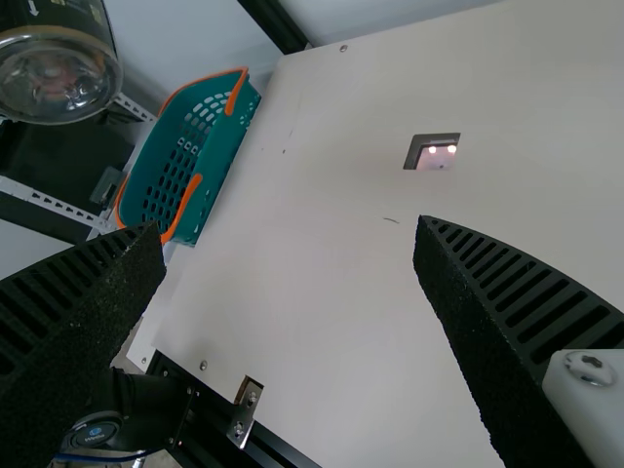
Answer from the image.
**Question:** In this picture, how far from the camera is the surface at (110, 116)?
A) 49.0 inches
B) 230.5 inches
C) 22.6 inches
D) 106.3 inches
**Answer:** A

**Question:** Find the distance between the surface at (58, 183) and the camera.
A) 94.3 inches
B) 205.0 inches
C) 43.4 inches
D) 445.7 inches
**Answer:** C

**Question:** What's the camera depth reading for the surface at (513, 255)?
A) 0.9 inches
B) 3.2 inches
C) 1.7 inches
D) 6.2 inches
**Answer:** B

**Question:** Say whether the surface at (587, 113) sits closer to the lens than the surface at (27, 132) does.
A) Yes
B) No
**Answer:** A

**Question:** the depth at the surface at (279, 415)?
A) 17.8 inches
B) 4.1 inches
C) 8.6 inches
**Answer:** A

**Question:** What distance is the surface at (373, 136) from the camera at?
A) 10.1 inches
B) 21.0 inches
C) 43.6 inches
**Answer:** B

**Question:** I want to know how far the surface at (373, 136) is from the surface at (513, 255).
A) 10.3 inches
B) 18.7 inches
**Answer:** B

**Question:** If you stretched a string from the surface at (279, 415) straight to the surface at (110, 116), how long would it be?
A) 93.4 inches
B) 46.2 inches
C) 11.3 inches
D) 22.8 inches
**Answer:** B

